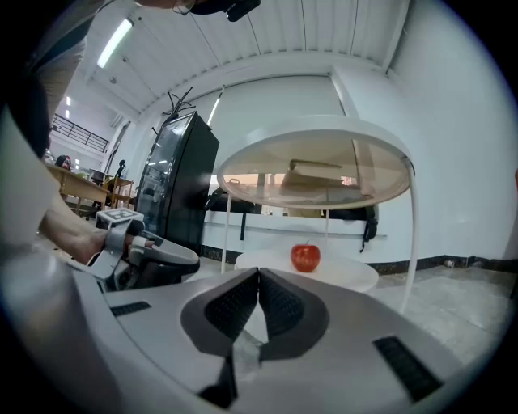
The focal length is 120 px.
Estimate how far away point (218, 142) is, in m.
1.077
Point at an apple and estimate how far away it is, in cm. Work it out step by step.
Pixel: (306, 257)
Edge pixels: (290, 258), (320, 258)
Size in pixels = 320 - 290 = 30 px
Physical size ≈ 7.4 cm
Distance = focal length · physical size / size in pixels = 120 · 7.4 / 30 = 29.6 cm
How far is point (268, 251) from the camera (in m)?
0.528
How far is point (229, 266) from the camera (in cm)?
82.7
